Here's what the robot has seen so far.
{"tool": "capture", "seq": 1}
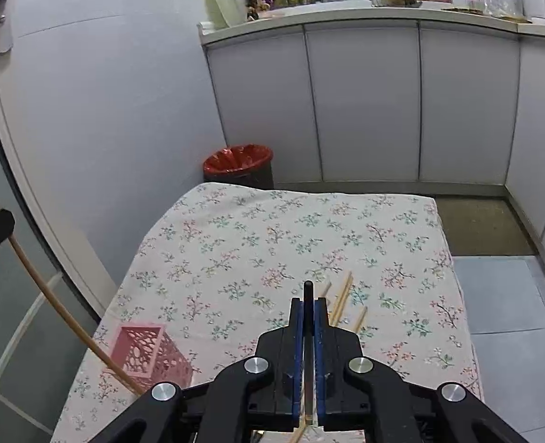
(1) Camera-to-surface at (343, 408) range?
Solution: Roughly 6 cm
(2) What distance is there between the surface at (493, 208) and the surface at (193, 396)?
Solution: Roughly 131 cm
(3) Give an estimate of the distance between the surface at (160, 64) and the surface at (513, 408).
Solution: Roughly 135 cm
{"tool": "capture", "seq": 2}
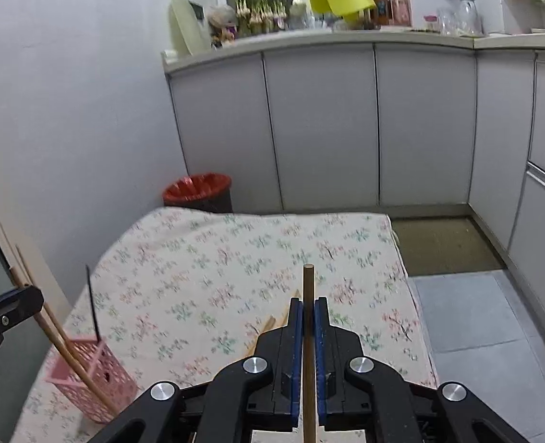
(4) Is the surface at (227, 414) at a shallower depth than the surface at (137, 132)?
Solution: Yep
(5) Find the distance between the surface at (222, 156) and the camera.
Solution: Roughly 118 cm
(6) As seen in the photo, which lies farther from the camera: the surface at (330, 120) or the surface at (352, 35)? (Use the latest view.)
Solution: The surface at (330, 120)
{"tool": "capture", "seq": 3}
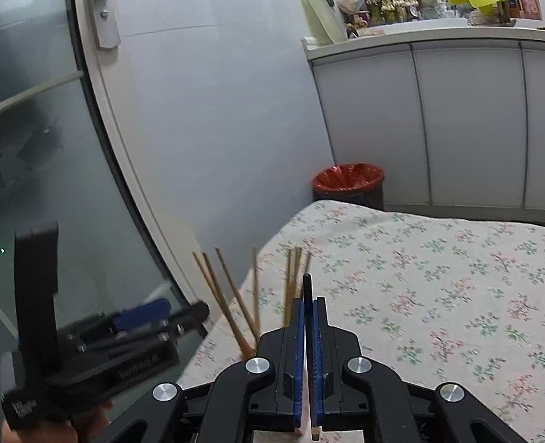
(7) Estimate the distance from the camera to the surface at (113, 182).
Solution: Roughly 40 cm
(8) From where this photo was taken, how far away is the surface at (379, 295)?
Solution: Roughly 47 cm
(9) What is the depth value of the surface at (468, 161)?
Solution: Roughly 90 cm
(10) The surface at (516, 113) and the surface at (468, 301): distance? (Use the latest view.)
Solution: Roughly 79 cm
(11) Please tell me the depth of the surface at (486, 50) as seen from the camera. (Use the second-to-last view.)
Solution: Roughly 69 cm
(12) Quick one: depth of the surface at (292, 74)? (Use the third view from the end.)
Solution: Roughly 100 cm
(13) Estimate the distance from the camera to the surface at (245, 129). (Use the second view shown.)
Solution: Roughly 111 cm
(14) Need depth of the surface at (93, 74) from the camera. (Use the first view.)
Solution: Roughly 57 cm
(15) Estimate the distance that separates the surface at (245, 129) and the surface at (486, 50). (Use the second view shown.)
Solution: Roughly 95 cm
